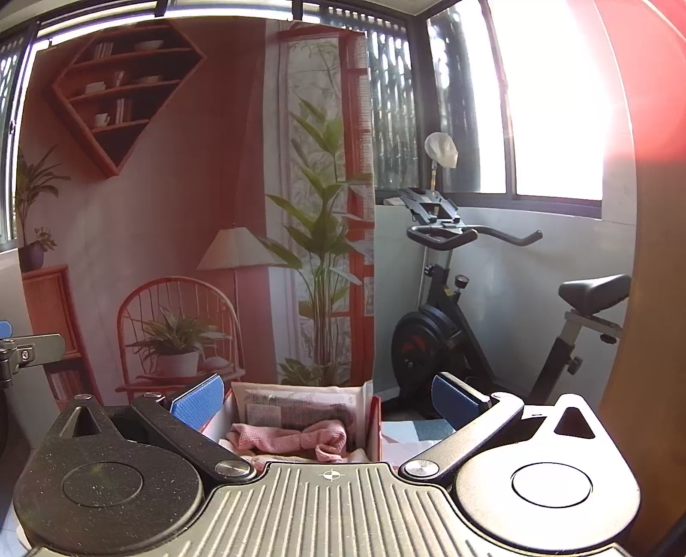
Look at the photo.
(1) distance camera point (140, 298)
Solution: 88.3 centimetres.
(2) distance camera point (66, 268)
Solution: 75.2 centimetres.
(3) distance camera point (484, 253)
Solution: 132.3 centimetres.
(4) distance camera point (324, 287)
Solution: 111.6 centimetres.
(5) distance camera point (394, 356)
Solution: 155.8 centimetres.
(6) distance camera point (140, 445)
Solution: 5.8 centimetres.
